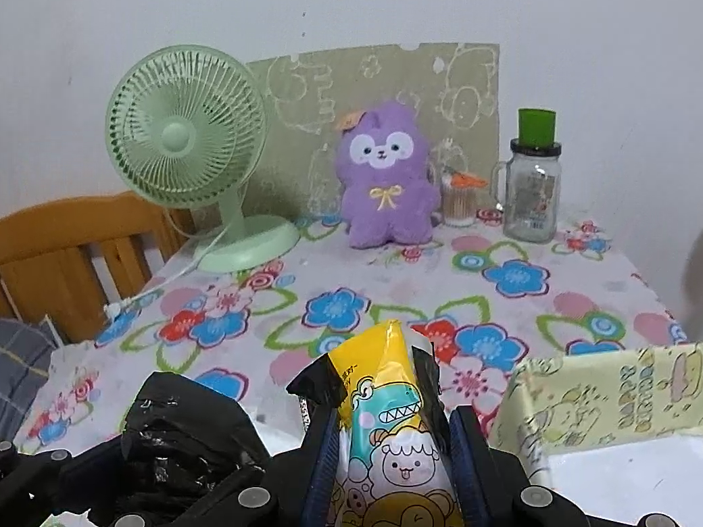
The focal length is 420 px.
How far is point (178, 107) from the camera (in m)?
0.394
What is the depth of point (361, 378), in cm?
11.5
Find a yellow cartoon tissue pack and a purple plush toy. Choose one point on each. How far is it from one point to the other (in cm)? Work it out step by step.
Yellow cartoon tissue pack: at (395, 522), depth ≈ 9.7 cm
Purple plush toy: at (380, 162), depth ≈ 55.4 cm
Difference across the image ≈ 26.3 cm
Depth difference = 55.4 - 9.7 = 45.7 cm
Total distance = √(difference across the image² + depth difference²) = √(26.3² + 45.7²) = 52.7 cm
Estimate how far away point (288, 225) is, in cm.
63.2
